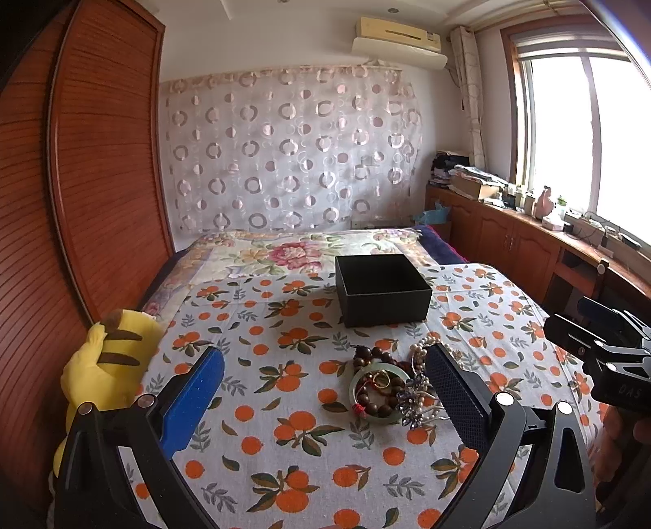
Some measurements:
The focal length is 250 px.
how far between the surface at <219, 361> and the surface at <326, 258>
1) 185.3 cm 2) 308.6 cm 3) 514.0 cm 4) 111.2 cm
4)
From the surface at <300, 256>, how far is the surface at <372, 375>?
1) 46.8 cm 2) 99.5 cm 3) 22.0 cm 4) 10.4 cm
2)
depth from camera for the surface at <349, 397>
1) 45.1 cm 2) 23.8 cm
2)
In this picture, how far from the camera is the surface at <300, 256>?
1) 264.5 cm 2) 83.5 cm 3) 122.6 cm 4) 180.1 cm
3)
